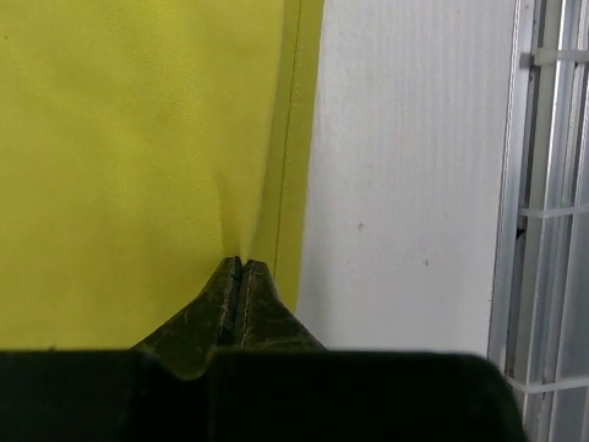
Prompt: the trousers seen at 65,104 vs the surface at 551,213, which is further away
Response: The surface at 551,213

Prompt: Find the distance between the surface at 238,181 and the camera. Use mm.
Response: 183 millimeters

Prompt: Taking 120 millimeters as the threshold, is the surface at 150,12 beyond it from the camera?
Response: Yes

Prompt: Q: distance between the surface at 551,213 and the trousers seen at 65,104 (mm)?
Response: 224 millimeters

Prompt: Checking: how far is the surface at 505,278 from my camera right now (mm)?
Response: 240 millimeters

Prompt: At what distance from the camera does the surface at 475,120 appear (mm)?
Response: 218 millimeters

